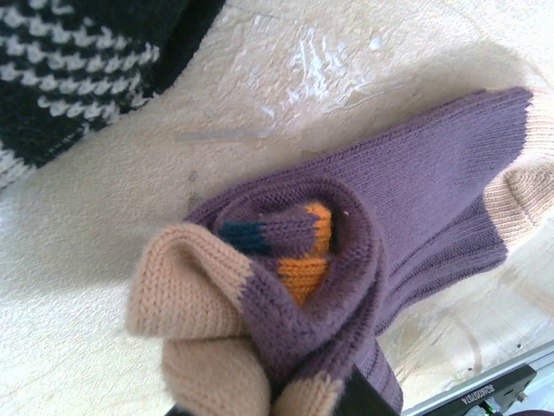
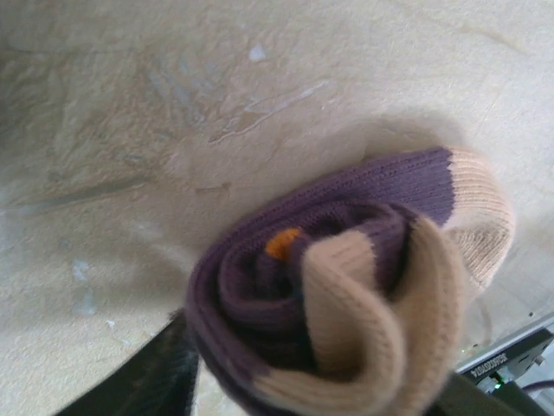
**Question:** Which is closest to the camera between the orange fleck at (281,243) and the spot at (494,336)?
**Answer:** orange fleck at (281,243)

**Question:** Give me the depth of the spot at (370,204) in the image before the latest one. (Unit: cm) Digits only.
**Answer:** 10.2

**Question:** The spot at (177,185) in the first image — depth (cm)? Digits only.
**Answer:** 8.6

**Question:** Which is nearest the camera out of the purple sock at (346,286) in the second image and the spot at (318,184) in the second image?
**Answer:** purple sock at (346,286) in the second image

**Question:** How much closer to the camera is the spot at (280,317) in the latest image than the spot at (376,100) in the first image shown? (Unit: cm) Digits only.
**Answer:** 2.9

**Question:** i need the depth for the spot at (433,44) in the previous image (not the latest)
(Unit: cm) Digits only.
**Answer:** 9.9

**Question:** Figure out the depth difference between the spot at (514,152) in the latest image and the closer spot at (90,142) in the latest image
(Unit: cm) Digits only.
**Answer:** 7.2

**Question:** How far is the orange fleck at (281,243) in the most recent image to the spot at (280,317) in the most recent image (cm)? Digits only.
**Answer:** 1.9

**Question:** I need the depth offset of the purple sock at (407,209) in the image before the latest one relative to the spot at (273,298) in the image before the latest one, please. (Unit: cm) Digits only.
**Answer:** 4.4

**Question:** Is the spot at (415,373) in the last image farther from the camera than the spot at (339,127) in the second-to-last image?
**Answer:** no

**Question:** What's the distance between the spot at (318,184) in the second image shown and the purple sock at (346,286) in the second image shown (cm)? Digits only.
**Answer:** 3.7

